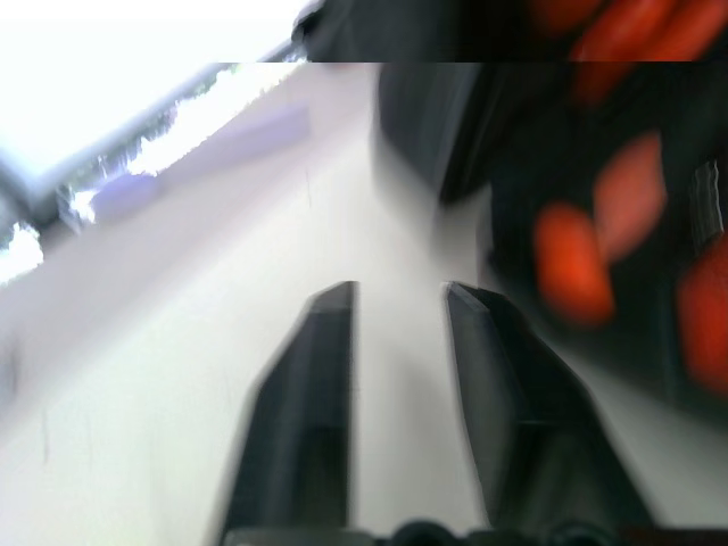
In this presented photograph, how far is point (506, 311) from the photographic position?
8.1 cm

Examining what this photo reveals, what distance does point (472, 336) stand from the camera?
0.08 metres

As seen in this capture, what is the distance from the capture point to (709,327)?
110 mm

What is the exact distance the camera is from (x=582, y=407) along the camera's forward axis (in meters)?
0.07

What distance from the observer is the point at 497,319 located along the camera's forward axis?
0.256ft
